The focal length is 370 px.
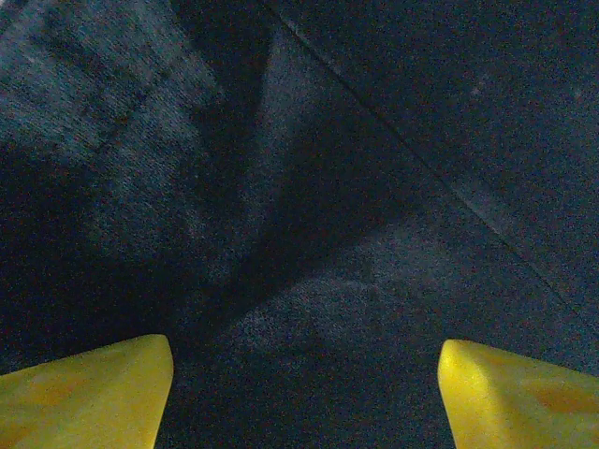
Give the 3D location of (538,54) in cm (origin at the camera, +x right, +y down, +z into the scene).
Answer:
(9.3, -6.6, 14.0)

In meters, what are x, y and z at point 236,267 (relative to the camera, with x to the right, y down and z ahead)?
(-0.018, 0.012, 0.105)

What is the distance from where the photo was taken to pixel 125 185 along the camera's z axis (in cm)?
9.0

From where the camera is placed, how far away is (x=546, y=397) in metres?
0.070

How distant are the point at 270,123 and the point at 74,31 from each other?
50 millimetres

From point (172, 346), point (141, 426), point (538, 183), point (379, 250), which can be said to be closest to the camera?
point (141, 426)

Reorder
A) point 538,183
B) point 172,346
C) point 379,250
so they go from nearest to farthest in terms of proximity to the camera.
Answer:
point 172,346
point 379,250
point 538,183

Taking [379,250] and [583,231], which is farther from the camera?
[583,231]

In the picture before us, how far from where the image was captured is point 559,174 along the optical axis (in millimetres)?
155

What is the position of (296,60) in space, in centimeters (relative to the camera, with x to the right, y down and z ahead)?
(-0.1, -4.6, 10.3)

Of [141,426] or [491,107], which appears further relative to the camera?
[491,107]

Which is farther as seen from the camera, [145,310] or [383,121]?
[383,121]

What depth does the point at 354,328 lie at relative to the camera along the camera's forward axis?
12.5 cm

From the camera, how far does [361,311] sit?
12.5cm

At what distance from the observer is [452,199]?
13.4cm

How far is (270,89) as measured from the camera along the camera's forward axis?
0.101m

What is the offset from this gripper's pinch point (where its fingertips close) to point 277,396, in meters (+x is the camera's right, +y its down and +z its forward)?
(-0.008, 0.021, 0.023)

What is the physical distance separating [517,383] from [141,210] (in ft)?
0.299

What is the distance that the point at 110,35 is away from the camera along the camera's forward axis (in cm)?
8.4

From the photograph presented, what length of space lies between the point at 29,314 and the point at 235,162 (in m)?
0.062

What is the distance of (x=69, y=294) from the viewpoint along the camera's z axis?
8.9 cm

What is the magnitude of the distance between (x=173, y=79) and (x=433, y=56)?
0.085 meters

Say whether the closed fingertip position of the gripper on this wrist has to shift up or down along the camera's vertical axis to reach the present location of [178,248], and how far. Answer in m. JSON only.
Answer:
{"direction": "up", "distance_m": 0.028}

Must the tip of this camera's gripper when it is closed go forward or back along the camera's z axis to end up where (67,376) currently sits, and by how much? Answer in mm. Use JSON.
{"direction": "back", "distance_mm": 22}

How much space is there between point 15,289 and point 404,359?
123 millimetres

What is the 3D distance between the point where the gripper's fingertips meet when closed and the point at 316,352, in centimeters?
2.8
